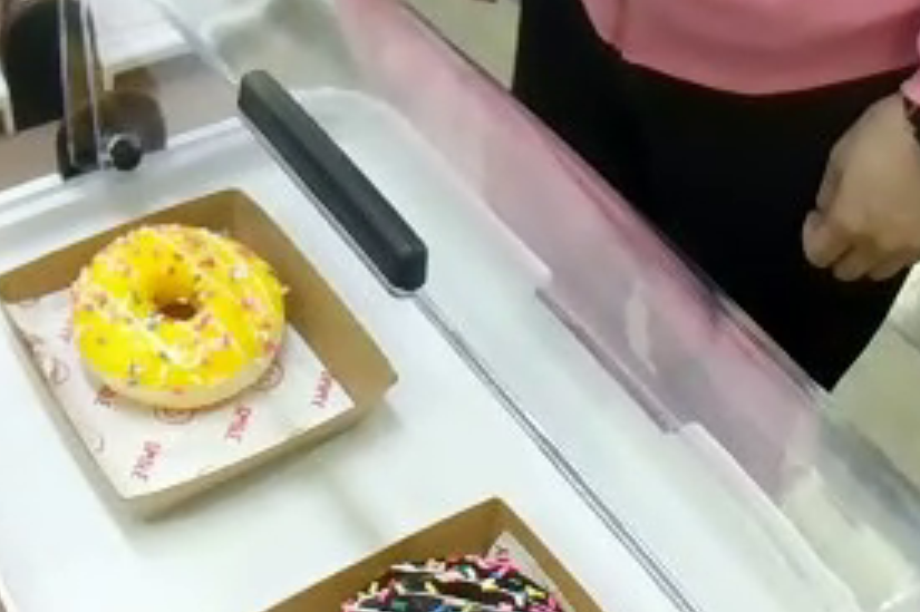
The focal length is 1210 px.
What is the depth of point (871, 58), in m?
0.68
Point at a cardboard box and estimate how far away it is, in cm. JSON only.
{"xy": [209, 446], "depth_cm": 50.6}
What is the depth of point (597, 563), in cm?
47.9
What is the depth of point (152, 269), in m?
0.53
